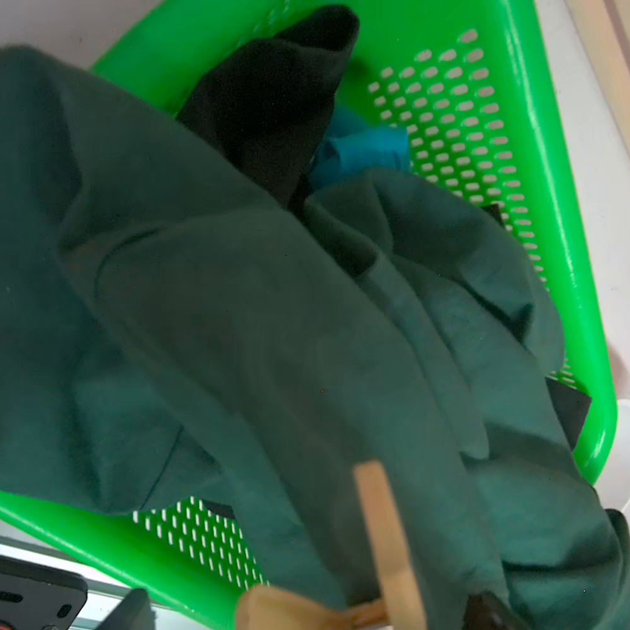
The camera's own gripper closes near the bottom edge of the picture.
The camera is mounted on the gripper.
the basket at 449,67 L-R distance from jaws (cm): 6.4 to the right
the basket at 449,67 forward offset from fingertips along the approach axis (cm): 16.3
